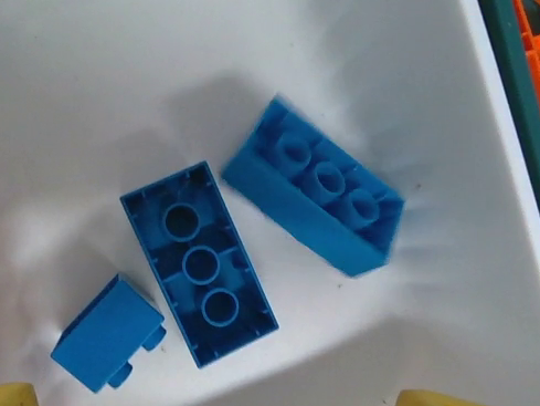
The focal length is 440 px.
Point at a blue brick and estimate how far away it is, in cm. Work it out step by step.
Pixel: (118, 323)
Edges: (75, 376), (146, 300)
Size in pixels = √((146 - 75)² + (376 - 300)²) = 104 px
Real size ≈ 3.1 cm
Distance from the camera = focal length · real size / size in pixels = 440 · 3.1 / 104 = 13.1 cm
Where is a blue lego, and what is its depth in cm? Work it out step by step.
Pixel: (180, 218)
Edges: (163, 179), (237, 348)
Size in pixels = √((237 - 163)² + (348 - 179)²) = 184 px
Real size ≈ 6.2 cm
Distance from the camera = focal length · real size / size in pixels = 440 · 6.2 / 184 = 14.8 cm
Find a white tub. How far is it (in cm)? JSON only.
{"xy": [28, 101], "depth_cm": 15.0}
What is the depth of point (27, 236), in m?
0.150
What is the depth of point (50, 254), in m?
0.154
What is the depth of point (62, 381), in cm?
15.1
